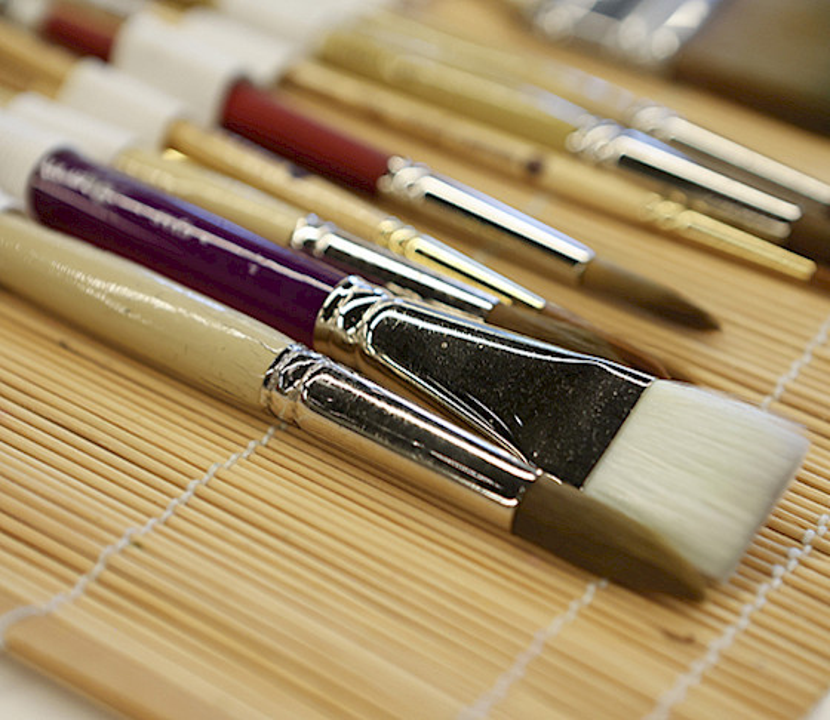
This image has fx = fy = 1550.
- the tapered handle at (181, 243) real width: 0.011 meters.
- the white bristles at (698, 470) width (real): 0.026 meters.
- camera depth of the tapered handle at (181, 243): 0.242 meters.
